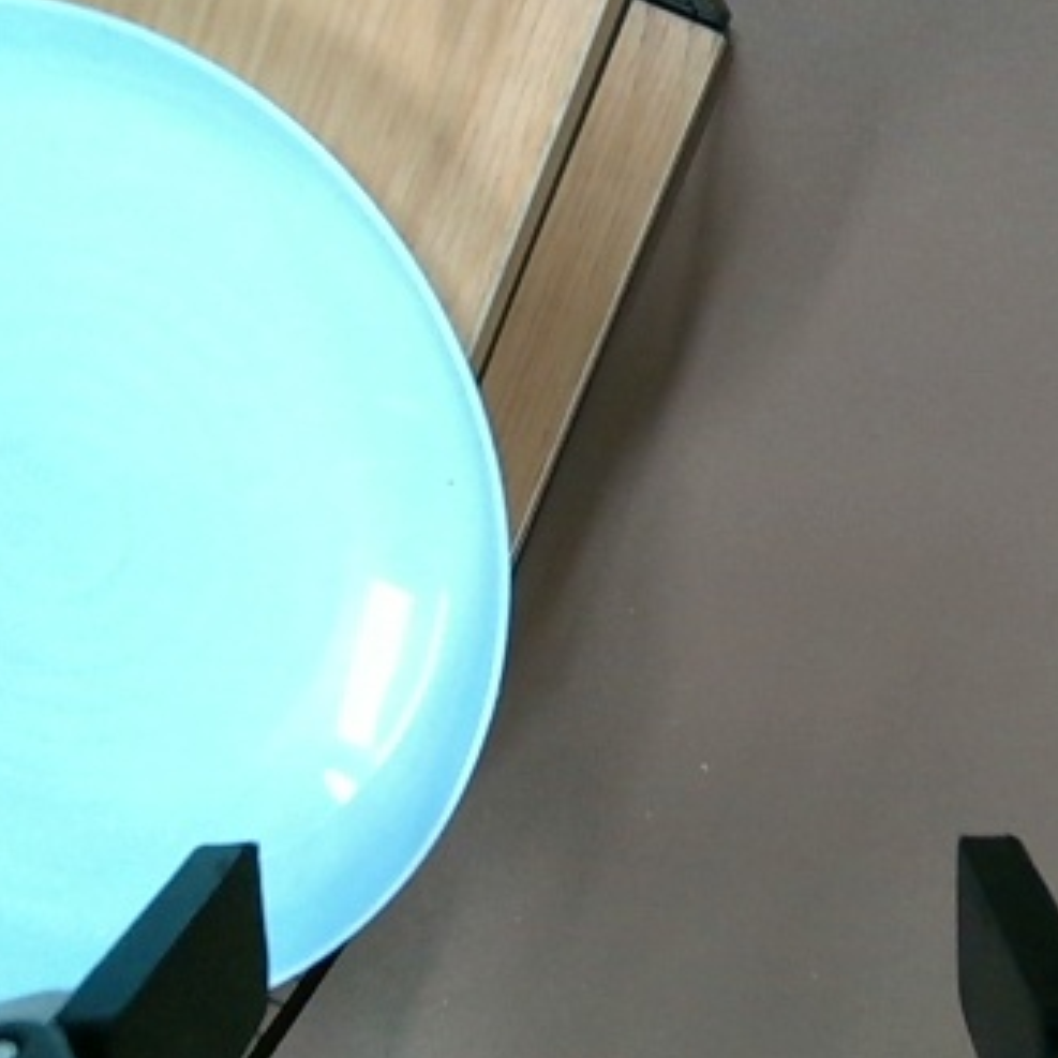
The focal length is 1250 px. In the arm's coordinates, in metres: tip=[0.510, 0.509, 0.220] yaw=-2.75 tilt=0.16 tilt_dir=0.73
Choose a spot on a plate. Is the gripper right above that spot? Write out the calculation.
Plate: at (82, 506)
Going straight down, the gripper lands at: (757, 488)
Error right in the picture ≈ -0.106 m
Error up in the picture ≈ 0.034 m
Picture right, in the arm's axes = (cos(yaw), sin(yaw)) = (cos(-2.75), sin(-2.75)) = (-0.924, -0.382)
Picture up, in the arm's axes = (-sin(yaw), cos(yaw)) = (0.382, -0.924)
Move = error right · picture right + error up · picture up = -0.106 · (-0.924, -0.382) + 0.034 · (0.382, -0.924) = (0.111, 0.009) m
Target = tip + move = (0.510, 0.509) + (0.111, 0.009) = (0.621, 0.518) m
Distance to move = √(0.111² + 0.009²) = 0.111 m
Lined up (within 0.02 m)? 0.111 ≥ 0.02, so no
